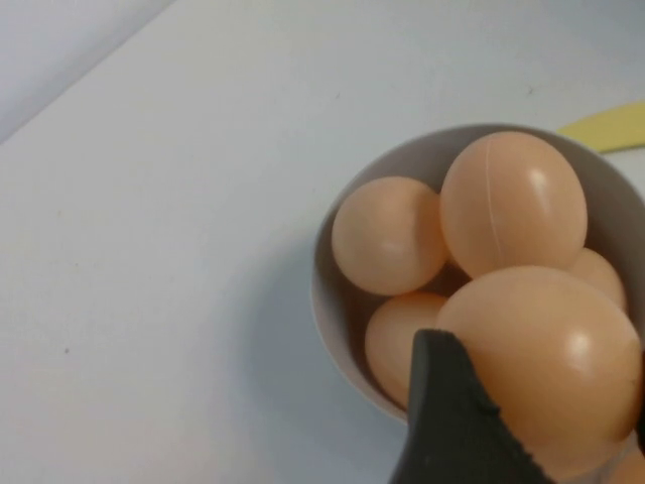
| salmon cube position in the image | no salmon cube visible |
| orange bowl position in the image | no orange bowl in view |
